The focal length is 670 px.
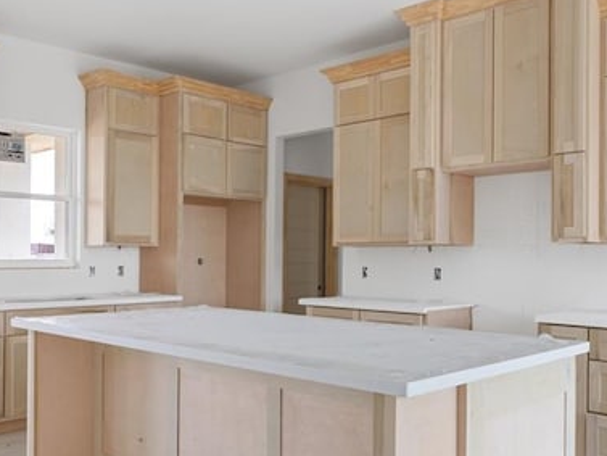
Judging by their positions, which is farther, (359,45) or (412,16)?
(359,45)

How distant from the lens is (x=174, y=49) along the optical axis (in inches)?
220

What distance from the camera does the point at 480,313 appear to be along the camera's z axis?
15.6 feet

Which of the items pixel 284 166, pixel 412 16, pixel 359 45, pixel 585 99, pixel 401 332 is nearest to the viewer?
pixel 401 332

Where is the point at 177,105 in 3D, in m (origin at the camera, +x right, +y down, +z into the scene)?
(-1.06, -1.02, 5.70)

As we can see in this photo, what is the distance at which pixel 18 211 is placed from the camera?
209 inches

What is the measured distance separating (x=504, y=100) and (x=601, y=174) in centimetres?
74

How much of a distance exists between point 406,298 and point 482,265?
0.71 metres

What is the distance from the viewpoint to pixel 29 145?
5406 millimetres

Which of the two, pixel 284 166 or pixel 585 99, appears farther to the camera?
pixel 284 166

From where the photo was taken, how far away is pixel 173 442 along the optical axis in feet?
9.19

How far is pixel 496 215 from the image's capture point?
4.71 m

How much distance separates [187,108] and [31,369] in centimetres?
314

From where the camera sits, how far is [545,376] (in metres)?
2.29

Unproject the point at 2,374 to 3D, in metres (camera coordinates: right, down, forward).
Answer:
(-2.01, 0.98, 4.43)

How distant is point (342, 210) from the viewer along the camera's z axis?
5343 millimetres

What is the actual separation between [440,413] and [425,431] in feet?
0.26

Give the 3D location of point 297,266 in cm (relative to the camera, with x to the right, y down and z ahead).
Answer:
(-7, 42, 721)

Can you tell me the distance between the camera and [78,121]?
5598 millimetres

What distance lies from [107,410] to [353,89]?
3171 millimetres

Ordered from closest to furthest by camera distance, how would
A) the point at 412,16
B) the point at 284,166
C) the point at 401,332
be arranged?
the point at 401,332, the point at 412,16, the point at 284,166

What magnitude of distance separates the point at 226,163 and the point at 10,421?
2756mm
